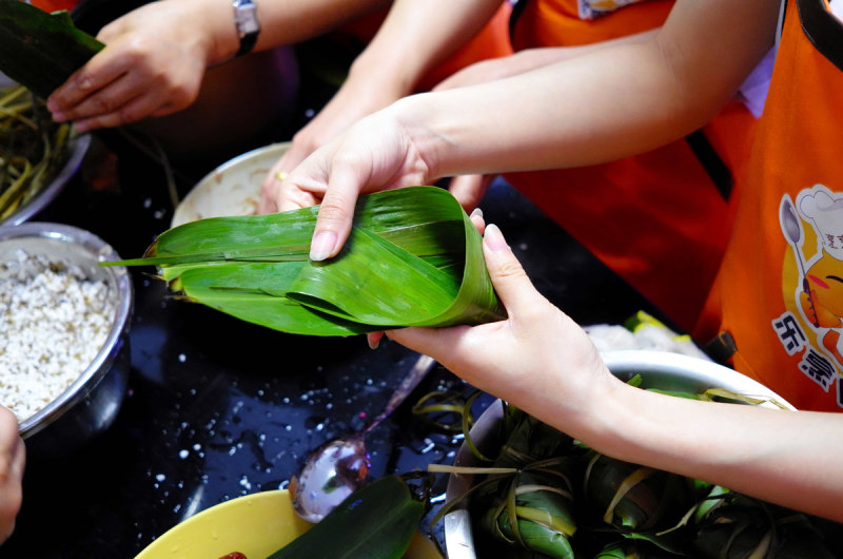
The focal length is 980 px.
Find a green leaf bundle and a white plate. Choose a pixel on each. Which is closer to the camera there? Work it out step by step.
Green leaf bundle: at (344, 288), depth ≈ 65.6 cm
White plate: at (230, 187), depth ≈ 103.5 cm
Comparison: 65.6 < 103.5
Answer: green leaf bundle
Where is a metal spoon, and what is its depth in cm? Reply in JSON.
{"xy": [345, 458], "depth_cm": 76.8}
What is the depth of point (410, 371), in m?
0.873
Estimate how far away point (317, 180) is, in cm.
77.1
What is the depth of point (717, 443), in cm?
58.6
